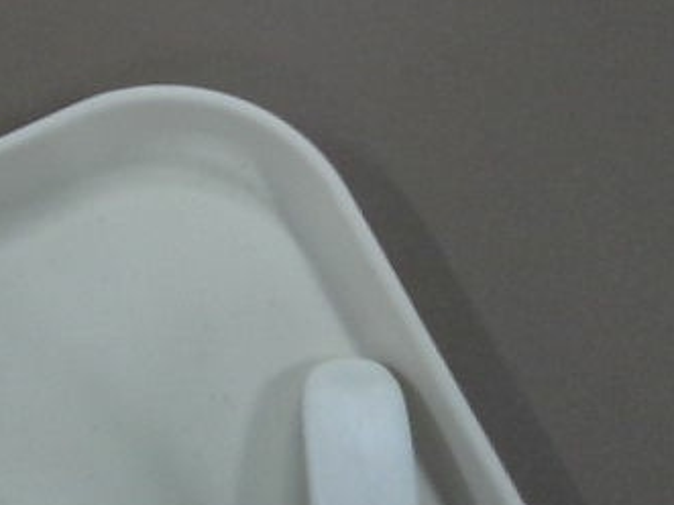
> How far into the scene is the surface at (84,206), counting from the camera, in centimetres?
16.4cm
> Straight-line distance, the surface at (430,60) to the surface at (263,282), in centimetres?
5.5cm
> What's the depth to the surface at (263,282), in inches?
6.5in
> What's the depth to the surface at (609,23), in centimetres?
19.0cm
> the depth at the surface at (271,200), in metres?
0.169m
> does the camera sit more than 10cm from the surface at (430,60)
yes
